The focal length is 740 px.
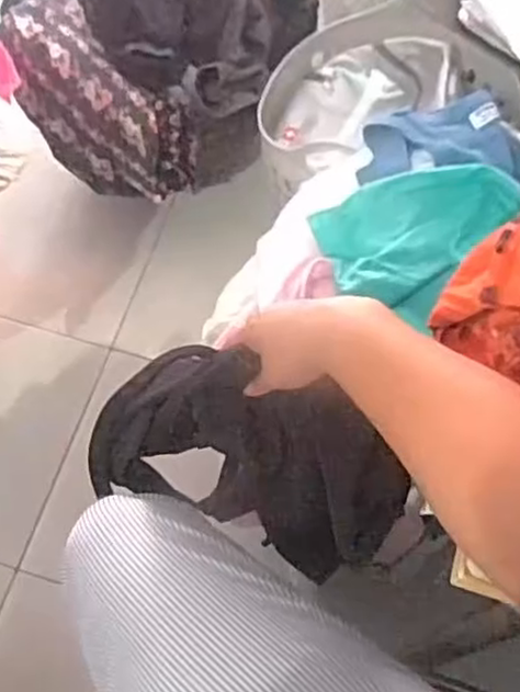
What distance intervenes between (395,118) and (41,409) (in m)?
0.715

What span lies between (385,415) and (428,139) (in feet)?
1.389

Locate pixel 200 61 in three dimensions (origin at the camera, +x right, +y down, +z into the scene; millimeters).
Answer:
(-88, -389, 1135)

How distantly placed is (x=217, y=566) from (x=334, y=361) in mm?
199

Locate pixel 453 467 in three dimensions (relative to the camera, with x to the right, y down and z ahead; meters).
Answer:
(0.101, 0.067, 0.392)

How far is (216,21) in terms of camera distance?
114.2 centimetres

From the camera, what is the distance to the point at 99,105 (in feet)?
3.653

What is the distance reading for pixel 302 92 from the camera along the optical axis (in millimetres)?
1198

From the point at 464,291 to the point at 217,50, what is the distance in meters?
0.772

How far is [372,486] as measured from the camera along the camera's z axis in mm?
561

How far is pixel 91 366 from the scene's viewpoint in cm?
123.6

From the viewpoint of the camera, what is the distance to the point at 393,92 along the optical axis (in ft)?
3.794

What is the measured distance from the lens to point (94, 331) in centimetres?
124.2

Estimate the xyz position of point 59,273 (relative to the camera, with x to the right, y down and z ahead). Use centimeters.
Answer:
(-32.8, -10.8, 123.2)

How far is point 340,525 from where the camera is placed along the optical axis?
1.842 feet

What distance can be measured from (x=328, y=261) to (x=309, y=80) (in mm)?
542

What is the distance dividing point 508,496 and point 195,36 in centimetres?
93.2

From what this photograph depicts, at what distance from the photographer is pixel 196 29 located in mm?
1129
